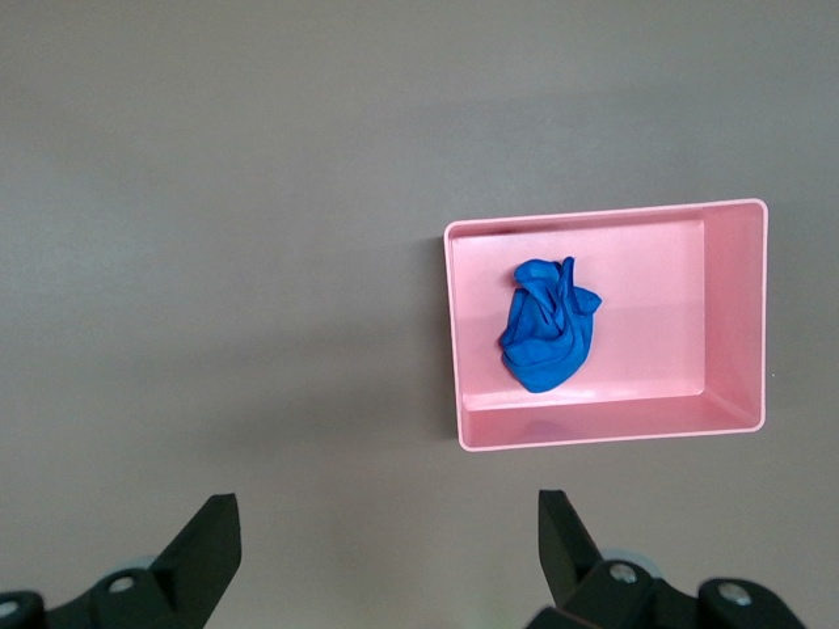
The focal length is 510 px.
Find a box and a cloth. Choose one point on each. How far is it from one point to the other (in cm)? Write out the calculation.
Box: pixel (674, 367), depth ~ 62.0 cm
Cloth: pixel (546, 340), depth ~ 57.9 cm
Offset across the image ~ 17.2 cm
Depth offset = 62.0 - 57.9 = 4.1 cm
Total distance = sqrt(offset across the image**2 + depth offset**2) = sqrt(17.2**2 + 4.1**2) = 17.7 cm
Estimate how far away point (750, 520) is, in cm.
64.7
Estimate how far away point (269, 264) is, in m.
0.612
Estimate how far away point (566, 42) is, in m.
0.568
